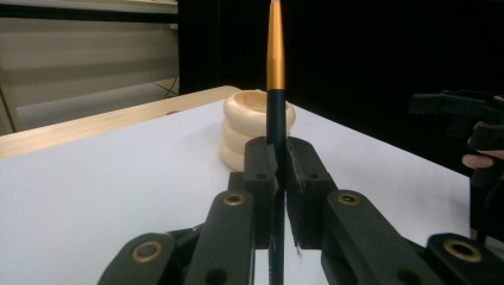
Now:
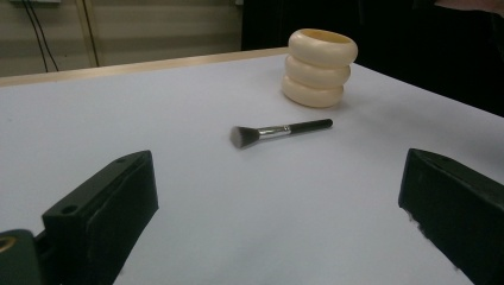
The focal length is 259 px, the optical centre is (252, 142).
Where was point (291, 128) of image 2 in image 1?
hidden
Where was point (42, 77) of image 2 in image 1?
out of view
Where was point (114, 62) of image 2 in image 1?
[29, 95]
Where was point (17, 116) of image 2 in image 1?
out of view
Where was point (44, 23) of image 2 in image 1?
out of view
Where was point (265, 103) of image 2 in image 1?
[202, 176]
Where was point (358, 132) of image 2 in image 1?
hidden
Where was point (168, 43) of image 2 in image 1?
[96, 71]
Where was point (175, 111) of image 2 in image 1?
[91, 206]
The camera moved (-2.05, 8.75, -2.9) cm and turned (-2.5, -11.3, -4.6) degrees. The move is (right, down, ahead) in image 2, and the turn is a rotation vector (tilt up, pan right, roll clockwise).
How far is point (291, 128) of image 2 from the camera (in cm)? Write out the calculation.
In image 1: hidden, so can't triangulate
Depth by eye ≈ 32.2 cm
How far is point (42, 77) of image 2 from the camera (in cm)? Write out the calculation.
In image 1: out of view, so can't triangulate
Depth by eye ≈ 41.0 cm
